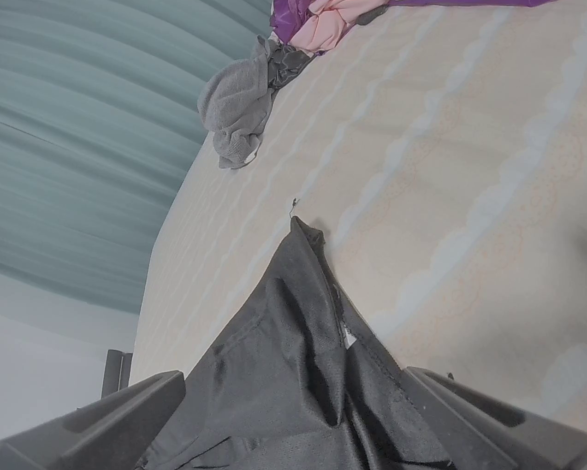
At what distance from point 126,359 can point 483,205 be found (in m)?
2.803

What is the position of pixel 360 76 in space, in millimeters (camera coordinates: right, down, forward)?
(73, -173, 233)

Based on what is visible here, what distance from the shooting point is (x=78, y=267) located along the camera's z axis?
1.693m

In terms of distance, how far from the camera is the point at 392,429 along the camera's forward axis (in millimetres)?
88

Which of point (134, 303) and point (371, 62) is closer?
point (371, 62)

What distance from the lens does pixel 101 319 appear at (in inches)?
77.71

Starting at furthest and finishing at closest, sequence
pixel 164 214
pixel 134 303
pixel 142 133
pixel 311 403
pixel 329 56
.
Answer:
pixel 134 303, pixel 164 214, pixel 142 133, pixel 329 56, pixel 311 403

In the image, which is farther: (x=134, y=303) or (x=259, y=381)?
(x=134, y=303)

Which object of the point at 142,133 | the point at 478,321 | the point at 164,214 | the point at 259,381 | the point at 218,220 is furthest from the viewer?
the point at 164,214

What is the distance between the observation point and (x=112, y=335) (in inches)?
76.73

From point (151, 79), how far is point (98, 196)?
36.04 inches

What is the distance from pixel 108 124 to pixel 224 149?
1459 mm

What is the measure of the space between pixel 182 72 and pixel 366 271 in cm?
161.8

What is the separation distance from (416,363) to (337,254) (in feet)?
0.295

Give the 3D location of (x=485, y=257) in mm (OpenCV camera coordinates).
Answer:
(89, 9, 93)

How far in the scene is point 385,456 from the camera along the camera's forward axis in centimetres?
8.0

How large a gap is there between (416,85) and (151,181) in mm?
1781

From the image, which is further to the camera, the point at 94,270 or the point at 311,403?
the point at 94,270

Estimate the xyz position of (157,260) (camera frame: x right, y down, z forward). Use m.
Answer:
(-0.650, 0.115, 1.038)

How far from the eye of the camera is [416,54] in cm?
17.5

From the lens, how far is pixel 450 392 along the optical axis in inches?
2.26

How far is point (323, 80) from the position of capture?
303 millimetres

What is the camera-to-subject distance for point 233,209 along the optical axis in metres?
0.382
